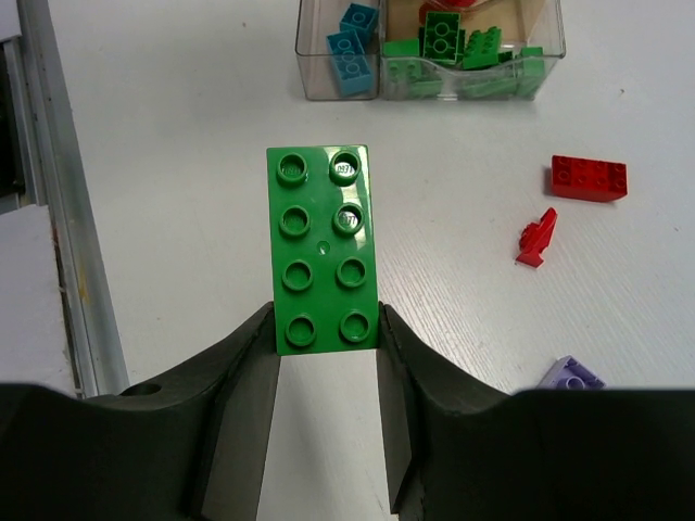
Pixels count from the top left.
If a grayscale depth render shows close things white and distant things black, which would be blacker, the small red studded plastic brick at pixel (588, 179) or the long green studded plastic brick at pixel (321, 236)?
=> the small red studded plastic brick
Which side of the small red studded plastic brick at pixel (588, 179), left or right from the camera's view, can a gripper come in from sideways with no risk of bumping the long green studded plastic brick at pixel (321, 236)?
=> right
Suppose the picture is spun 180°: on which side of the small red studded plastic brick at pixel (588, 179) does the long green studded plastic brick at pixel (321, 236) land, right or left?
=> right
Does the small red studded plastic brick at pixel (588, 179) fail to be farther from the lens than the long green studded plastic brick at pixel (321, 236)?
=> no
